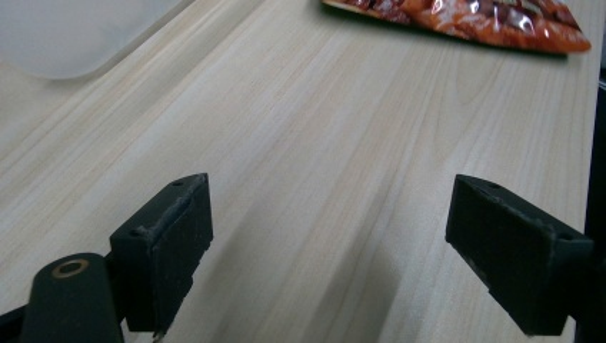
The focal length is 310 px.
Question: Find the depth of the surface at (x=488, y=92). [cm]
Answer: 17

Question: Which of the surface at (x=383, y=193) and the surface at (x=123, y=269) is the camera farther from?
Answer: surface at (x=383, y=193)

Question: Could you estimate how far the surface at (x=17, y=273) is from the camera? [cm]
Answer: 11

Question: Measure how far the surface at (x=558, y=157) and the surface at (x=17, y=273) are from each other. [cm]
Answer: 23

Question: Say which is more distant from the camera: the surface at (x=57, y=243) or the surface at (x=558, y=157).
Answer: surface at (x=558, y=157)

